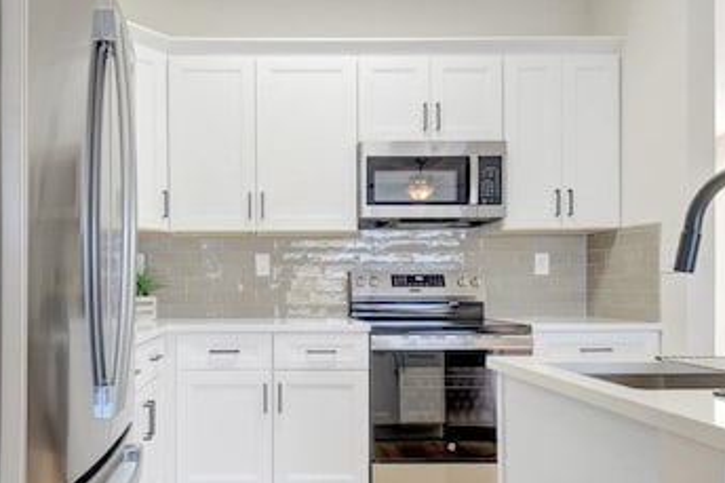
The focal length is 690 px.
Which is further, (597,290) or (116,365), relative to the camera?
(597,290)

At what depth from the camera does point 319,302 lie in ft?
12.4

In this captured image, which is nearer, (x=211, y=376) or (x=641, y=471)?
(x=641, y=471)

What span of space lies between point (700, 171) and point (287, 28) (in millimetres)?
2140

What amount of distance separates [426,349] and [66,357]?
7.39 ft

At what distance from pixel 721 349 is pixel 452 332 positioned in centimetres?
466

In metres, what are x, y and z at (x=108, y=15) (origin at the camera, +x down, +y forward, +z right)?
(-0.45, 1.36, -0.51)

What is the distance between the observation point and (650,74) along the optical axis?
11.2 feet

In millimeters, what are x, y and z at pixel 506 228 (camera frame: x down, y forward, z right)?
(-58, 3674, 717)

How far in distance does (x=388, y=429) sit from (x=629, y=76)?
2.07 metres

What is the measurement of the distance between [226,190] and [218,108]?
1.36 ft

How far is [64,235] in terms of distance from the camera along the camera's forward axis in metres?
1.12

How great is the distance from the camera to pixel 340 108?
3543 millimetres

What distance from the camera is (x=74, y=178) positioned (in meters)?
1.17

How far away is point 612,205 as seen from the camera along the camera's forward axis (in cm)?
368

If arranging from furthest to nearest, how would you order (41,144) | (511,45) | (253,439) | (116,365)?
(511,45) > (253,439) > (116,365) > (41,144)

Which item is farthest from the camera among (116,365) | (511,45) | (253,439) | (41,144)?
(511,45)

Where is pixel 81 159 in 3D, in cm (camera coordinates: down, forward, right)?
(-15, 120, -50)

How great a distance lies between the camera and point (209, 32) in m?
3.76

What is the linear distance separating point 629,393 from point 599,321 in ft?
8.16

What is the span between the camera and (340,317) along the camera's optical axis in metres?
3.76

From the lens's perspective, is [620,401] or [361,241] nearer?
[620,401]

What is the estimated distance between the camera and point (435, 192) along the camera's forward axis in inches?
139
